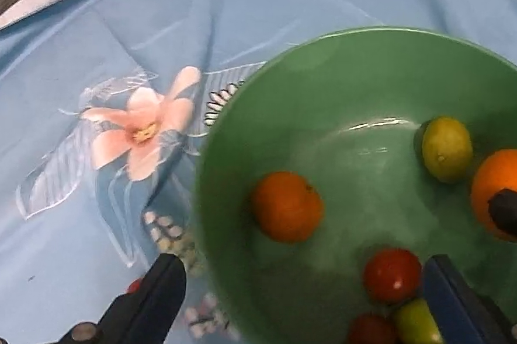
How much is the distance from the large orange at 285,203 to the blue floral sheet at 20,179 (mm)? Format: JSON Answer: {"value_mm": 237}
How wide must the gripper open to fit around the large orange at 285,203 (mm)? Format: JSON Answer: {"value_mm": 42}
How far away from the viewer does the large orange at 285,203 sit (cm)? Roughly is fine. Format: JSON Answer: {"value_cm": 19}
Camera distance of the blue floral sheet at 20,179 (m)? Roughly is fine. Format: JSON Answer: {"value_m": 0.23}
